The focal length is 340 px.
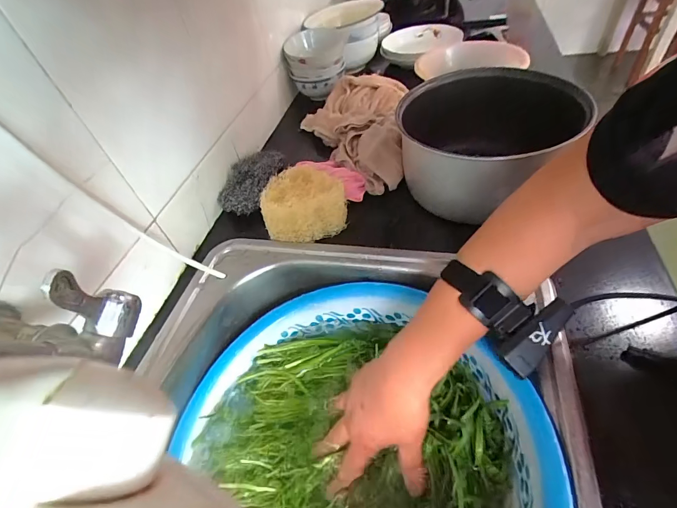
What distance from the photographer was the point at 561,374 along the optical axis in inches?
11.34

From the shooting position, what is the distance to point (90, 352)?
0.209 metres

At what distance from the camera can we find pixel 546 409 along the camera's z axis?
27.2 centimetres

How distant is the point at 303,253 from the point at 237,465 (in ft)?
0.795

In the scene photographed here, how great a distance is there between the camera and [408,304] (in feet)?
1.293

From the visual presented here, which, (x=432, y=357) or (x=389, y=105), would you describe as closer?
(x=432, y=357)

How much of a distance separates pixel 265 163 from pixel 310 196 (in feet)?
0.479

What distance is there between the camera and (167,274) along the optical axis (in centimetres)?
41.9

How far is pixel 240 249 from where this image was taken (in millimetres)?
454

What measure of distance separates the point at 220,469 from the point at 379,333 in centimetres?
23.4

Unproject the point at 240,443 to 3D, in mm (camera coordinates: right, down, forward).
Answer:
(-107, 206, 375)

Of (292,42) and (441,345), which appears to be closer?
(441,345)

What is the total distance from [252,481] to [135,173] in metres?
1.145

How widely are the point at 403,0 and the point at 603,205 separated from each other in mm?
913

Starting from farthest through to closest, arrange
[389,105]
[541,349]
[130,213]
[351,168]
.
1. [389,105]
2. [351,168]
3. [130,213]
4. [541,349]

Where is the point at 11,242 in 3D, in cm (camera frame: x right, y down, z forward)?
(-24.7, -0.9, 26.0)

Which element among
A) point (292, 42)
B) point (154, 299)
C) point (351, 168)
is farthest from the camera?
point (292, 42)

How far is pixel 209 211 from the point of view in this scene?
0.488 meters

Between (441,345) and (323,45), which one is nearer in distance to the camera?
(441,345)

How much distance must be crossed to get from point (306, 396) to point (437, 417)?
0.506 ft

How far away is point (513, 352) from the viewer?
0.279m

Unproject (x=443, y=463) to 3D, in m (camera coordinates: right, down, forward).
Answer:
(0.100, 0.201, 0.329)

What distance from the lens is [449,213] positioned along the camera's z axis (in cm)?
43.0
